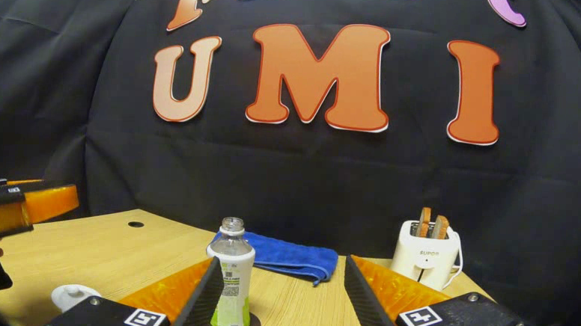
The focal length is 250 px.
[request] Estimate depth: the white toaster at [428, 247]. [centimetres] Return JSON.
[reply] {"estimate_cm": 31.0}
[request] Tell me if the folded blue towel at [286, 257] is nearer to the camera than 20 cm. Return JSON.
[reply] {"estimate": false}
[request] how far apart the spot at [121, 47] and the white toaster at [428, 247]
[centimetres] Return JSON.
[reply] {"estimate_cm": 119.9}
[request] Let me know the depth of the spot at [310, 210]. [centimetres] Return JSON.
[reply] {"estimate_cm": 54.5}
